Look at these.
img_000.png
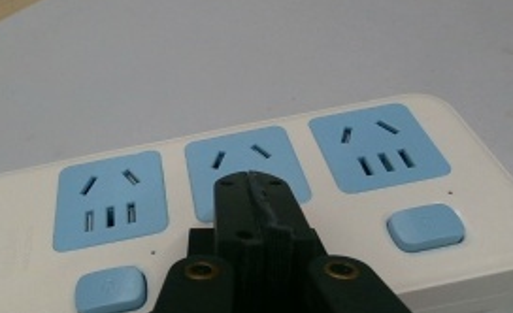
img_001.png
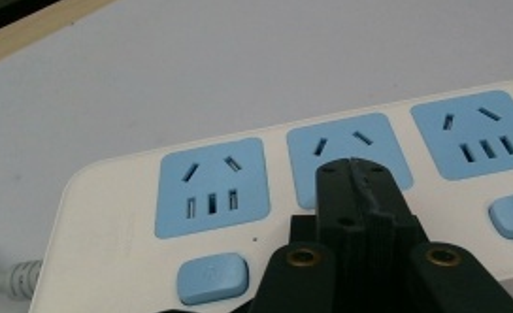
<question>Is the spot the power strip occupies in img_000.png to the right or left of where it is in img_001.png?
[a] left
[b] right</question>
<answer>a</answer>
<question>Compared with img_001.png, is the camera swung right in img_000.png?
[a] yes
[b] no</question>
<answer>a</answer>
